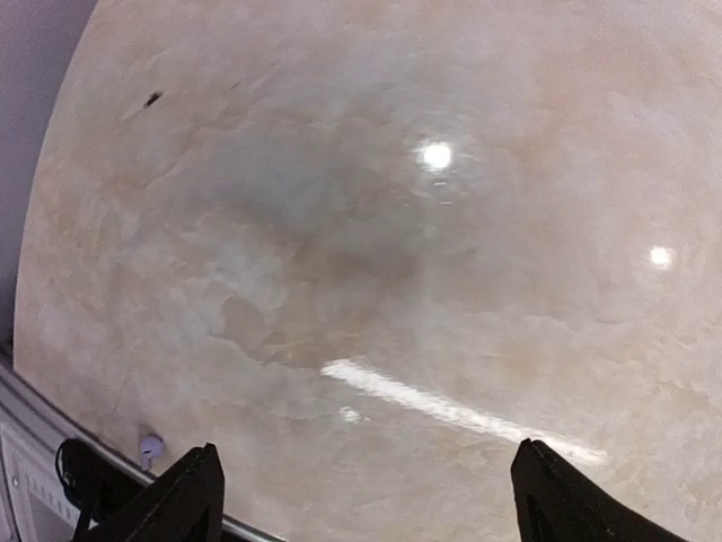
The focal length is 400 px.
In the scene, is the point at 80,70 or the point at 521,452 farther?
the point at 80,70

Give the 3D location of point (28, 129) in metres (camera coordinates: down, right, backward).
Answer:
(-0.105, -0.247, -0.209)

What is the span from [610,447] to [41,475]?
0.43m

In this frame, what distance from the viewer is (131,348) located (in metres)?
0.20

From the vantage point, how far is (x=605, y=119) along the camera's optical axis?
0.16m

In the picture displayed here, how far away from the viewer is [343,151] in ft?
0.58

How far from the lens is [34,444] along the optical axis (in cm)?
23.3

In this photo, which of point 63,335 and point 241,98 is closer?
point 241,98

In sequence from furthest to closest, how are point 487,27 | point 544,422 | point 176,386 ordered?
point 176,386
point 544,422
point 487,27

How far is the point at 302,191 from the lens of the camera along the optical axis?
18.2 centimetres

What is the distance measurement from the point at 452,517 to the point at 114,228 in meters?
0.26

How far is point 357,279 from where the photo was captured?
0.604ft

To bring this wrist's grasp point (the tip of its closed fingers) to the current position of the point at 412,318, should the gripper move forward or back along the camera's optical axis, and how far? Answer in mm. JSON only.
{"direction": "forward", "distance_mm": 89}

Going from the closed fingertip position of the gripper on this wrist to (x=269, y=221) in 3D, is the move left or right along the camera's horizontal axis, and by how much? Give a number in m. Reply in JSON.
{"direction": "left", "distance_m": 0.046}

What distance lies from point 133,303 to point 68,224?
0.235 ft

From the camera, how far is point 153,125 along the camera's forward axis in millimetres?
186

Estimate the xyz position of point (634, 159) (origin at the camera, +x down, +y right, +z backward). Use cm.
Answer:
(-5.6, 13.5, -16.1)

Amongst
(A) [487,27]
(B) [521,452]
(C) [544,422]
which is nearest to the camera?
(B) [521,452]

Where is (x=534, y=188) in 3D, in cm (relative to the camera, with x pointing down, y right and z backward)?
(-3.8, 7.9, -16.9)

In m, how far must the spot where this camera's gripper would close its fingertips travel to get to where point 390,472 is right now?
0.12

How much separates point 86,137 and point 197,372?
157mm

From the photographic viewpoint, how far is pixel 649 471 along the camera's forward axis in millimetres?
179

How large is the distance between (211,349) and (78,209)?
122 mm

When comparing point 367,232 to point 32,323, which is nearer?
point 367,232

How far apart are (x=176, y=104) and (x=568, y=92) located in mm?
199

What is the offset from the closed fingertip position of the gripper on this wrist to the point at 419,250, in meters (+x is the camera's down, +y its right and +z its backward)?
(-0.060, 0.024, -0.085)

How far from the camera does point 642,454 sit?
17.8 cm
